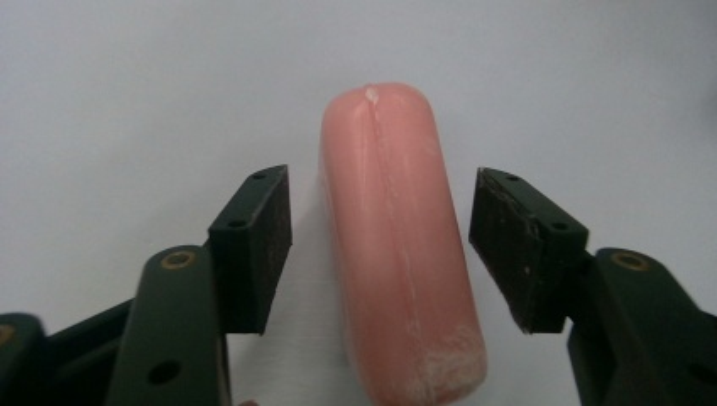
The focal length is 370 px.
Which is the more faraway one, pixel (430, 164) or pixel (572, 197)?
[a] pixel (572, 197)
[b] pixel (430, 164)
[a]
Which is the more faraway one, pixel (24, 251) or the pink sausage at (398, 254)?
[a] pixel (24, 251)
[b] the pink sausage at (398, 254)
[a]
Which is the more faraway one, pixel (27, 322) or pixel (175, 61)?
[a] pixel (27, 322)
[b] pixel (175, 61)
[b]
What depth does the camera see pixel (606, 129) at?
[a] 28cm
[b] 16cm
[b]
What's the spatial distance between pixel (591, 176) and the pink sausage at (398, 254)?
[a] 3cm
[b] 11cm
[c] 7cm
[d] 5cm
[b]
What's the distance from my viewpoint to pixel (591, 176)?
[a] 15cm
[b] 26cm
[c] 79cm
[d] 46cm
[a]
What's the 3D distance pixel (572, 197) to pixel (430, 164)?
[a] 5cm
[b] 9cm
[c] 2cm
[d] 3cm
[b]
